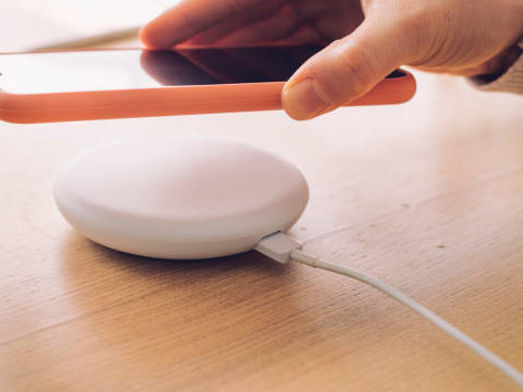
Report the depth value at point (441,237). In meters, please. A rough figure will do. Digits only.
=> 0.34
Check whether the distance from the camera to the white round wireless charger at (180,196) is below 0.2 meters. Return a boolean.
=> false
